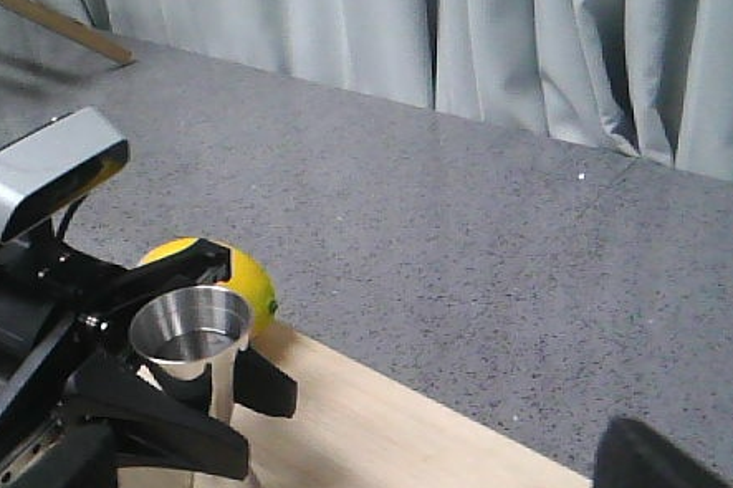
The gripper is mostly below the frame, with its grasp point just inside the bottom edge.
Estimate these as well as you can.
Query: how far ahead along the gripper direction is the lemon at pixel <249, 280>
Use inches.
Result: 12.4 inches
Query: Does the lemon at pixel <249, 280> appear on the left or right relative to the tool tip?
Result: Left
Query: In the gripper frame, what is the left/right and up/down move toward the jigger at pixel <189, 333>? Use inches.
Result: Left: 2.7 inches, down: 2.8 inches
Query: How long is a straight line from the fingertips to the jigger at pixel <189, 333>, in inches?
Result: 8.6 inches
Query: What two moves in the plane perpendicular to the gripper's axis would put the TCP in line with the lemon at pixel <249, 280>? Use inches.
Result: Left: 2.4 inches, down: 3.8 inches
